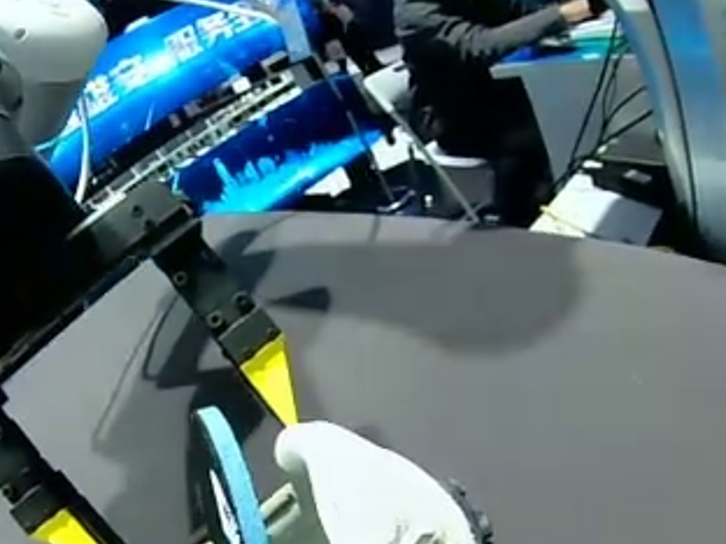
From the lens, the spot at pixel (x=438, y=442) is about 26 cm away.
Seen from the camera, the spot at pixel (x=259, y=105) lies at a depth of 254 cm.
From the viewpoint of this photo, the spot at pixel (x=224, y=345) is 17 cm away.
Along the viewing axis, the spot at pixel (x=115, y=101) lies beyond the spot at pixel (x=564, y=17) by 100 cm.
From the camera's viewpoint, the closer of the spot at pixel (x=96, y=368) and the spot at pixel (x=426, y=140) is the spot at pixel (x=96, y=368).
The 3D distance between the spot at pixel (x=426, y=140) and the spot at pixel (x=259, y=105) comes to 125 cm.
